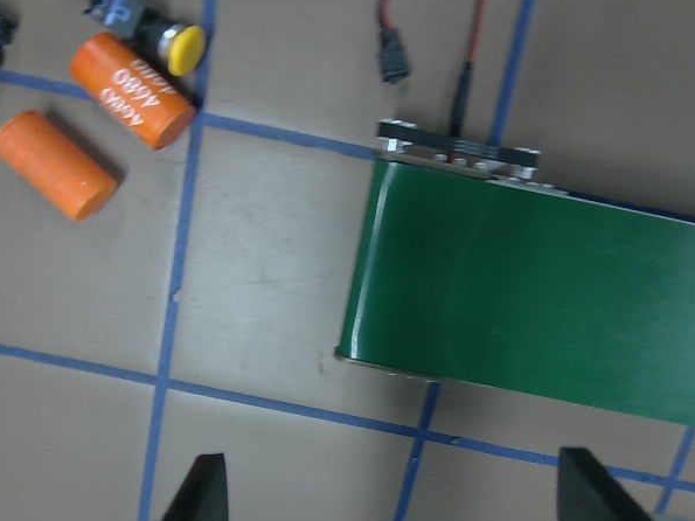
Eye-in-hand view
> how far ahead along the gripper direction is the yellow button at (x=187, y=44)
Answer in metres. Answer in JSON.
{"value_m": 0.259}
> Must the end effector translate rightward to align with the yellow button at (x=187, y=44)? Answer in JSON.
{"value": false}
